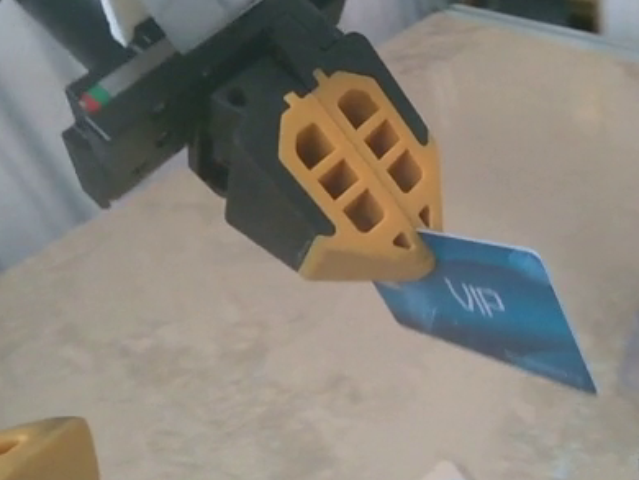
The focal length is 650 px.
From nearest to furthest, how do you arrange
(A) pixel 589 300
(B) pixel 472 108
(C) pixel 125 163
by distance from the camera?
(C) pixel 125 163 → (A) pixel 589 300 → (B) pixel 472 108

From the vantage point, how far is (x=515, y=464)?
1.223ft

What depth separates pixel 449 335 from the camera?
0.706 feet

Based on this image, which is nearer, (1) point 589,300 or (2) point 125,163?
(2) point 125,163

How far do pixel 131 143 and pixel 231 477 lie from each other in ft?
1.026

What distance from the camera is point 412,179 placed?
193mm

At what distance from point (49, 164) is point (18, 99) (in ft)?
0.264

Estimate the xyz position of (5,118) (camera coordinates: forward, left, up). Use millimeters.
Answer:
(694, 328, 128)

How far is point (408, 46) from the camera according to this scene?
0.811m

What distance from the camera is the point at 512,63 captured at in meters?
0.709

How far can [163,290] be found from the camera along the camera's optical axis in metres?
0.593

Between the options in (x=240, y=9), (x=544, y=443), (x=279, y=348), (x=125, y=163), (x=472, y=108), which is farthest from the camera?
(x=472, y=108)

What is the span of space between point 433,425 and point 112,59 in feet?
1.036

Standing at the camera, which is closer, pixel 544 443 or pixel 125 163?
pixel 125 163

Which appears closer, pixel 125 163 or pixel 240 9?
pixel 240 9

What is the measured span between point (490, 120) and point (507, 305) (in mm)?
495

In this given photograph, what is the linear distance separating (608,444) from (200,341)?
31.1 cm

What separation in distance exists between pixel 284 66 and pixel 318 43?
12 mm

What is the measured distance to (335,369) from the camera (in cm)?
46.7

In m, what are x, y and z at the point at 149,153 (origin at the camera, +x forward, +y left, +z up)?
(0.184, 0.047, 0.024)

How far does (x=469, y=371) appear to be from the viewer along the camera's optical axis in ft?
1.409

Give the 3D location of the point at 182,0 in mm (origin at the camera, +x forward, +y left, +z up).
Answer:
(129, 27, 48)

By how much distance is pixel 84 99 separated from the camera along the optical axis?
0.161 m
